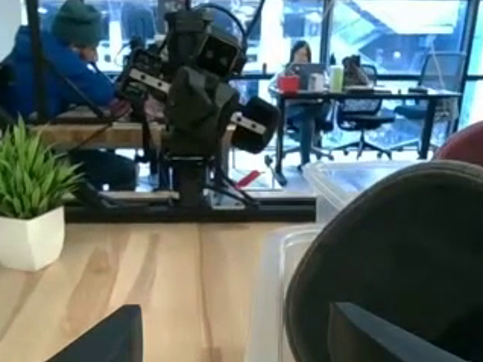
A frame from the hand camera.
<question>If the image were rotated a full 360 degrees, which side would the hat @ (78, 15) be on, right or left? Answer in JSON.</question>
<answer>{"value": "left"}</answer>
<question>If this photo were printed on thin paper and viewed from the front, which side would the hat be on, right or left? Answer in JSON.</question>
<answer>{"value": "left"}</answer>
